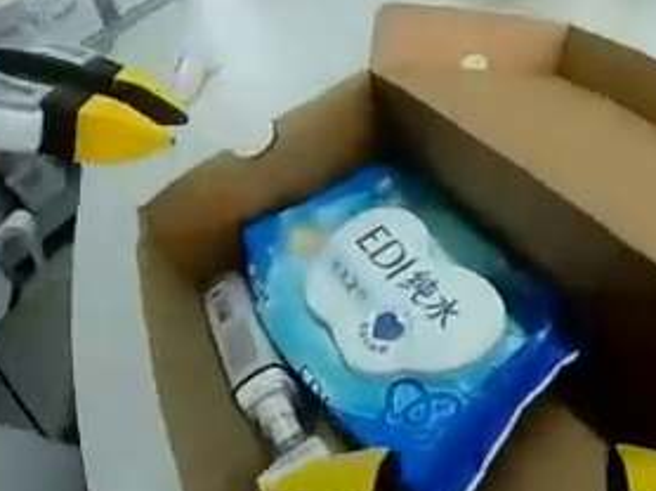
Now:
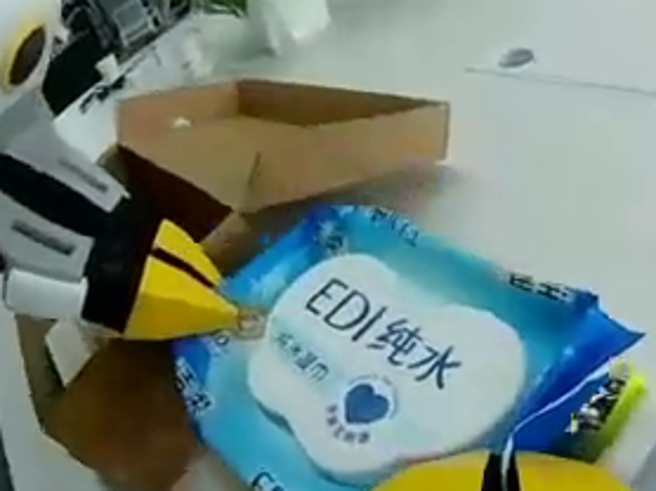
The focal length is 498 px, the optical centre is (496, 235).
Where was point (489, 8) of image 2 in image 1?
out of view
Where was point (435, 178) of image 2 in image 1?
out of view
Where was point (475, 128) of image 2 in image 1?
out of view
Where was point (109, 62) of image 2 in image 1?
out of view
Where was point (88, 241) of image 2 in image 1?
moved
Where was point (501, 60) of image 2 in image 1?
out of view
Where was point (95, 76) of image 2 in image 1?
out of view
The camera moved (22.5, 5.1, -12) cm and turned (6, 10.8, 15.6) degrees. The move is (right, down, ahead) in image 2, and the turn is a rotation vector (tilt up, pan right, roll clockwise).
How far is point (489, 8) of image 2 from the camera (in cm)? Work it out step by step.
Same point in image 1: out of view, so can't triangulate
Depth ~ 60.9 cm
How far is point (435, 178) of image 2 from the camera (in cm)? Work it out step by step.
Same point in image 1: out of view, so can't triangulate
Depth ~ 35.6 cm
